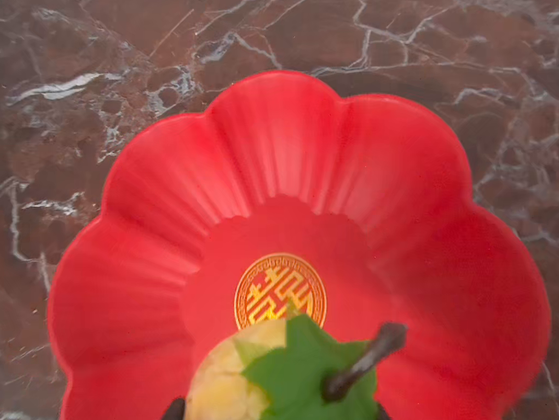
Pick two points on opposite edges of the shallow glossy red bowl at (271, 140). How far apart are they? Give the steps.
Actual size ≈ 25.8 cm
Opposite edges: (50, 290), (549, 306)
Size in the image = √((549 − 50)² + (306 − 290)²) = 499 px
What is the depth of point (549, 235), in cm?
21.5
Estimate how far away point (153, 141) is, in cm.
24.1
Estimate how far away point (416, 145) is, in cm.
20.2
